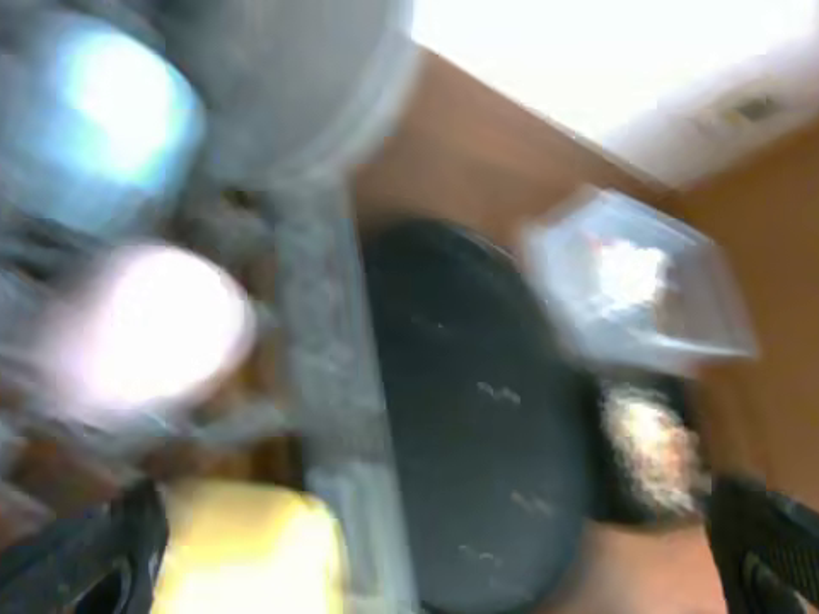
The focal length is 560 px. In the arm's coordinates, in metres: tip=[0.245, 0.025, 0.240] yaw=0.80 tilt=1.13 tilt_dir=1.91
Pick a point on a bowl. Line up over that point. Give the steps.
Bowl: pixel (253, 546)
Going straight down, the gripper lands at: (61, 562)
Error right in the image ~ 0.069 m
Error up in the image ~ 0.009 m
Image right, in the arm's axes = (cos(yaw), sin(yaw)) = (cos(0.80), sin(0.80)) = (0.697, 0.717)
Image up, in the arm's axes = (-sin(yaw), cos(yaw)) = (-0.717, 0.697)
Move = error right * image right + error up * image up = 0.069 * (0.697, 0.717) + 0.009 * (-0.717, 0.697) = (0.042, 0.056) m
Goal = tip + move = (0.245, 0.025) + (0.042, 0.056) = (0.287, 0.081) m
Length of the move = sqrt(0.042**2 + 0.056**2) = 0.070 m
Lined up already (within 0.02 m)? 0.070 >= 0.02, so no
